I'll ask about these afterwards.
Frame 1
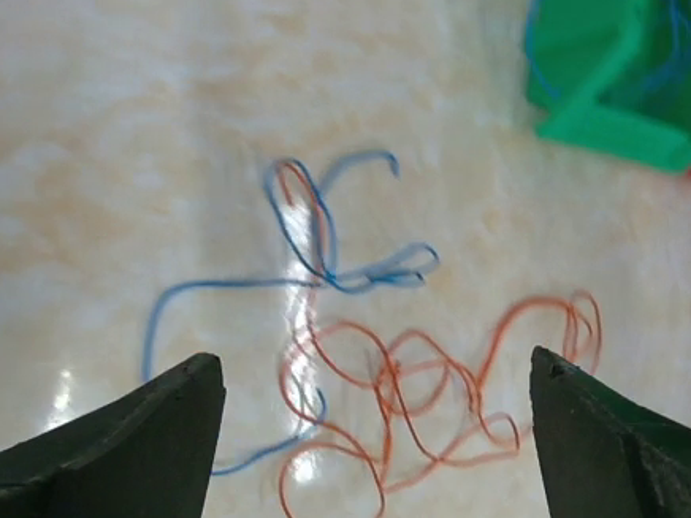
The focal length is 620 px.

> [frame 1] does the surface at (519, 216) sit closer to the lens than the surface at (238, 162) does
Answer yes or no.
No.
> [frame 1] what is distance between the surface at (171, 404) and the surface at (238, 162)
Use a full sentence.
The 3D distance between the surface at (171, 404) and the surface at (238, 162) comes to 0.194 m.
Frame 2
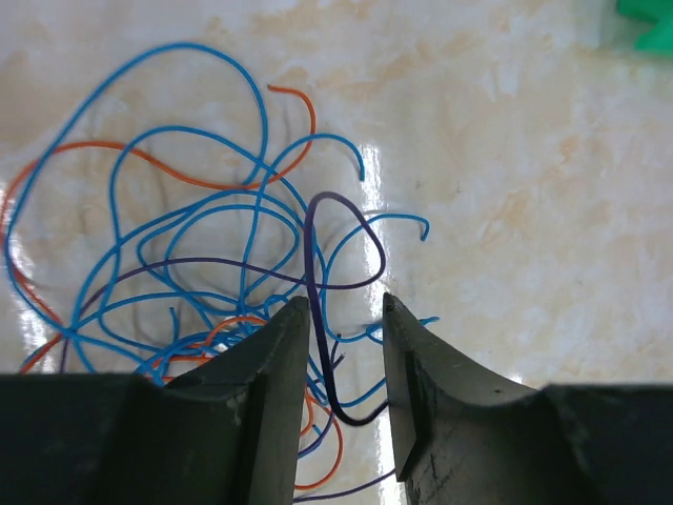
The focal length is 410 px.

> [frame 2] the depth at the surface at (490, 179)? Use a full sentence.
The distance between the lens and the surface at (490, 179) is 0.217 m.
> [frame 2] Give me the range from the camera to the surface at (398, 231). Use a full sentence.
The surface at (398, 231) has a depth from the camera of 0.207 m.
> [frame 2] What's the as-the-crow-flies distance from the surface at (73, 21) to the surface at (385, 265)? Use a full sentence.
In the real scene, the surface at (73, 21) and the surface at (385, 265) are separated by 0.162 m, point to point.
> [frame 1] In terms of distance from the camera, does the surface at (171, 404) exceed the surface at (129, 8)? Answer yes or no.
No.
